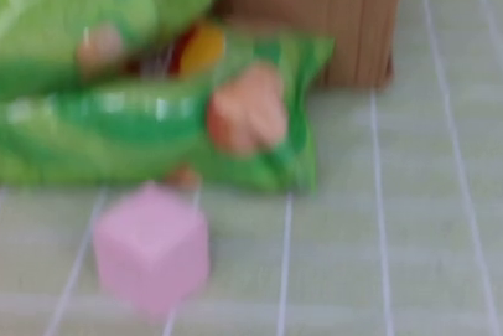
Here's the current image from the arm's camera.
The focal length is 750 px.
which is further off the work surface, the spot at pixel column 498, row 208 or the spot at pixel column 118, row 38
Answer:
spot at pixel column 118, row 38
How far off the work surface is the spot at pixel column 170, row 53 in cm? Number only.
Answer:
6
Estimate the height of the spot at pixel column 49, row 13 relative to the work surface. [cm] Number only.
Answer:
10
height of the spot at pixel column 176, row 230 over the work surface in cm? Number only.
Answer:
4
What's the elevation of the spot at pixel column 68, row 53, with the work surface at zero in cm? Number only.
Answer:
9
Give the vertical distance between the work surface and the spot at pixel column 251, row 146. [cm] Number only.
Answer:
4
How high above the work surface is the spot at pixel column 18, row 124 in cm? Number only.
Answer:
4
